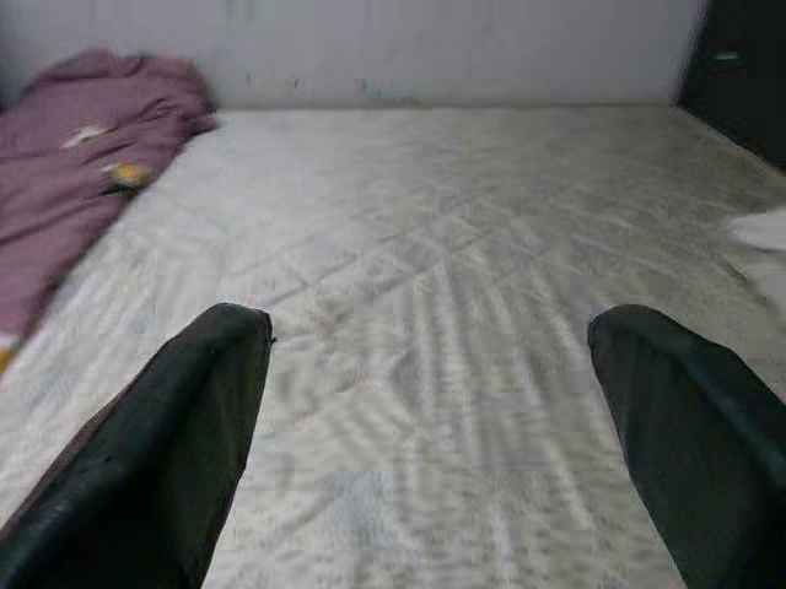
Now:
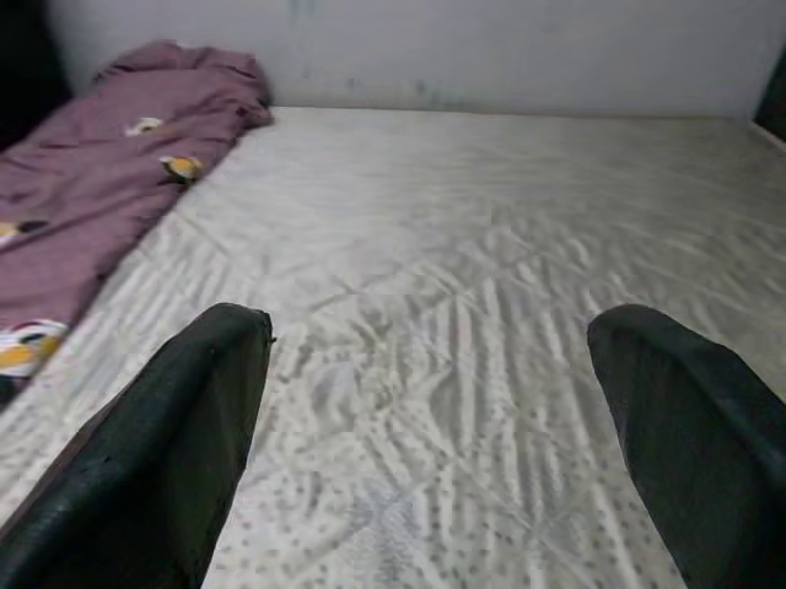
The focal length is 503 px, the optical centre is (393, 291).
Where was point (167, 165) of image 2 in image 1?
[111, 174]
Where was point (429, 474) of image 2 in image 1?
[394, 445]
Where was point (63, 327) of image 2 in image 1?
[14, 339]
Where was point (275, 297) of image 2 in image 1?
[235, 294]
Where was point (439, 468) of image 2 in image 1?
[403, 439]
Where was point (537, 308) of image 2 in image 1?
[486, 286]
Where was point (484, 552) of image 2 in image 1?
[449, 510]
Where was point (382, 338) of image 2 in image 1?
[342, 325]
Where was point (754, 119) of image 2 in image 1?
[676, 103]
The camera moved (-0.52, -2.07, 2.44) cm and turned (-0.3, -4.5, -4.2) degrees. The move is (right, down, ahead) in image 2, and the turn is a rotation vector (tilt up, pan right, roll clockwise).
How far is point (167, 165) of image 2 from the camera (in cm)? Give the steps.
Same point in image 1: (111, 174)
Lens distortion: small
Corrected for the turn = (111, 174) rotated by (0.3, 4.5, 4.2) degrees = (169, 158)
Parallax in y = 158 - 165 = -7 px, too small to triangulate
Depth by eye ≈ 93.9 cm
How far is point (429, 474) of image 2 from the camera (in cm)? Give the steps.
Same point in image 1: (394, 445)
Lens distortion: small
Corrected for the turn = (394, 445) rotated by (0.3, 4.5, 4.2) degrees = (422, 444)
Parallax in y = 444 - 474 = -30 px
Pixels from centre = 444 - 291 = 153 px
Depth = (focal length · move down - pixels from centre · move ahead) / parallax = (503 · (-2.07) - 153 · 2.44) / (-30) = (-1041.21 - 373.32) / (-30) = -1414.53 / (-30) = 47.2 cm
